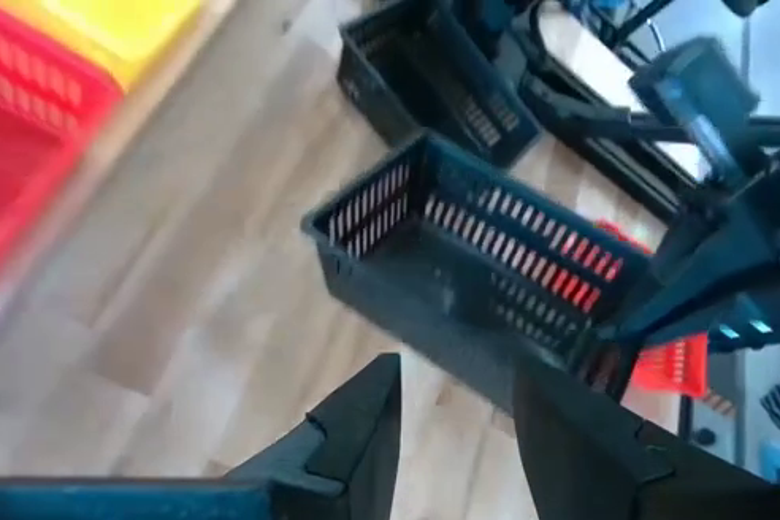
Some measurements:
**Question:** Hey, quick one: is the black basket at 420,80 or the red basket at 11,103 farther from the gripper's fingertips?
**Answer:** the black basket

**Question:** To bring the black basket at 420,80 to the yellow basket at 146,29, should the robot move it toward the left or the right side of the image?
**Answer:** left

